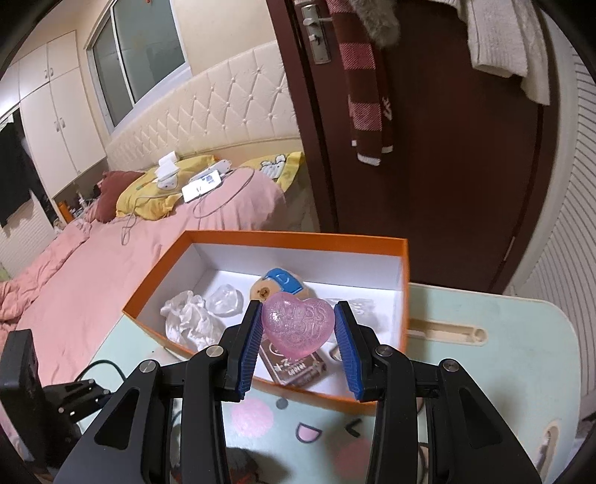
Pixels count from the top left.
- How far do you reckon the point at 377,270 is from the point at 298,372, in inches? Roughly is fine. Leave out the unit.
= 4
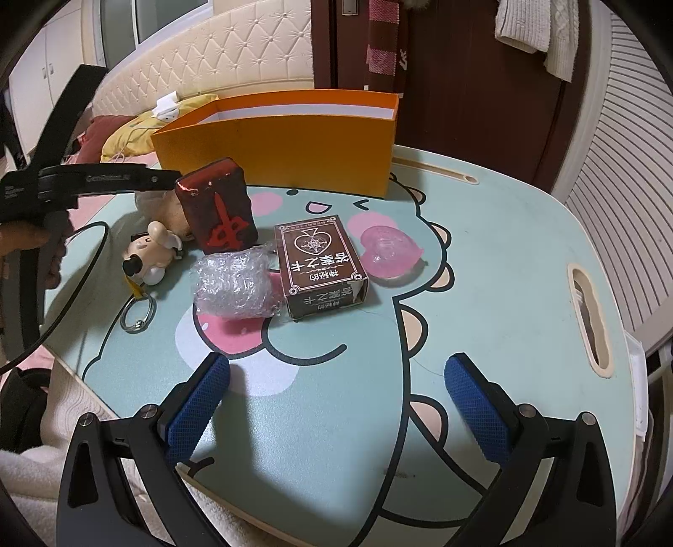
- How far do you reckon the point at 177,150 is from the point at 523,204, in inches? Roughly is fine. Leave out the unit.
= 14
